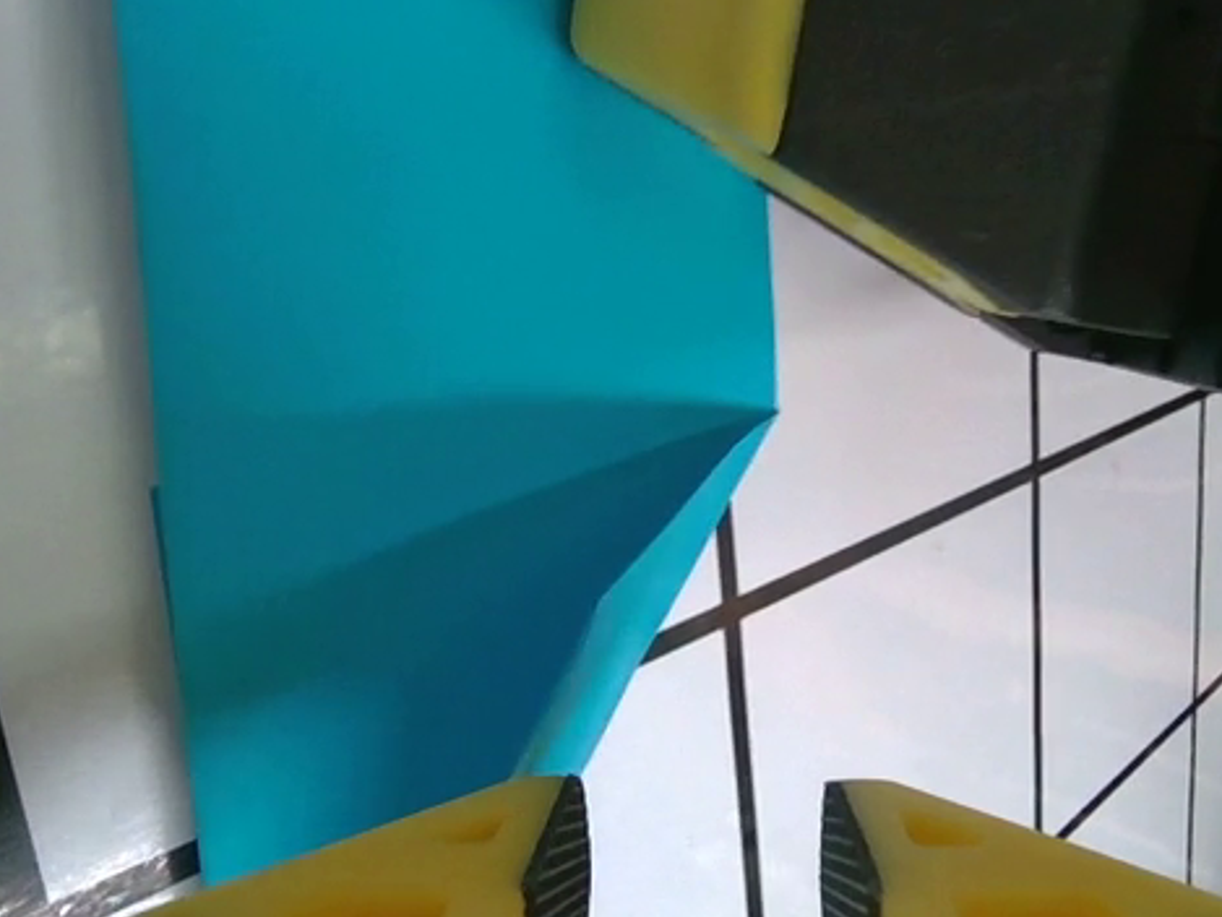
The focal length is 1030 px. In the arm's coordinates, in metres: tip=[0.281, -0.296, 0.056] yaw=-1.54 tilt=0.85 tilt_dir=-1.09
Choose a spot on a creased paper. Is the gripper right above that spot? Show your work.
Creased paper: pixel (439, 287)
Going straight down, the gripper lands at: (421, 688)
Gap right in the picture ≈ 0.005 m
Gap up in the picture ≈ 0.049 m
Picture right, in the arm's axes = (cos(yaw), sin(yaw)) = (cos(-1.54), sin(-1.54)) = (0.031, -1.000)
Picture up, in the arm's axes = (-sin(yaw), cos(yaw)) = (1.000, 0.031)
Move = gap right × picture right + gap up × picture up = 0.005 × (0.031, -1.000) + 0.049 × (1.000, 0.031) = (0.049, -0.003) m
Target = tip + move = (0.281, -0.296) + (0.049, -0.003) = (0.330, -0.299) m
Length of the move = √(0.049² + (-0.003)²) = 0.049 m
Lined up (within 0.02 m)? 0.049 ≥ 0.02, so no
